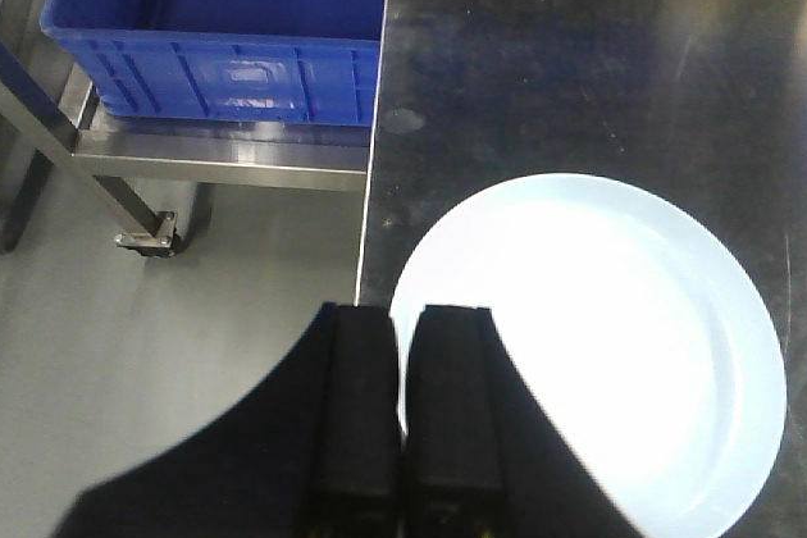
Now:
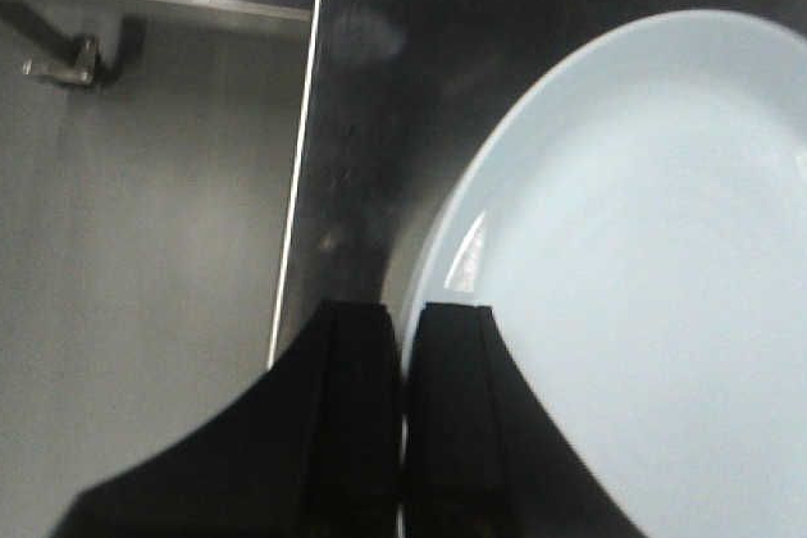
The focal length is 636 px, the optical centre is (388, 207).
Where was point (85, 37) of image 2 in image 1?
[167, 212]
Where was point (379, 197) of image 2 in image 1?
[415, 199]
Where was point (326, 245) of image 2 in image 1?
[386, 224]
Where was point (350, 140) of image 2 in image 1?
[397, 170]
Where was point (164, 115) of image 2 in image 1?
[225, 275]
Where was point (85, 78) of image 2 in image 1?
[165, 245]
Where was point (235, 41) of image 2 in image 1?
[286, 212]
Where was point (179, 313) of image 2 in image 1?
hidden
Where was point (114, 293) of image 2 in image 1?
[174, 437]
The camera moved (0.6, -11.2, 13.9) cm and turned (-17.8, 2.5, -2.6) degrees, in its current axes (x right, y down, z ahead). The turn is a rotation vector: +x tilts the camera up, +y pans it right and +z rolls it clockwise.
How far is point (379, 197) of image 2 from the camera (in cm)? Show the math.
Match in image 1: (415, 199)
Lens distortion: small
Without the rotation = (415, 199) rotated by (17.8, -2.5, 2.6) degrees = (393, -5)
Shift in y = -5 - 197 = -202 px
Pixels from centre = -5 - 207 = -212 px
Depth = (focal length * move down - pixels from centre * move ahead) / shift = (636 * (-11.2) - (-212) * 13.9) / (-202) = (-7123.2 - (-2946.8)) / (-202) = -4176.4 / (-202) = 20.7 cm
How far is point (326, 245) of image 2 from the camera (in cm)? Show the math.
Match in image 1: (386, 224)
Lens distortion: small
Without the rotation = (386, 224) rotated by (17.8, -2.5, 2.6) degrees = (361, 21)
Shift in y = 21 - 245 = -224 px
Pixels from centre = 21 - 207 = -186 px
Depth = (focal length * move down - pixels from centre * move ahead) / shift = (636 * (-11.2) - (-186) * 13.9) / (-224) = (-7123.2 - (-2585.4)) / (-224) = -4537.8 / (-224) = 20.3 cm
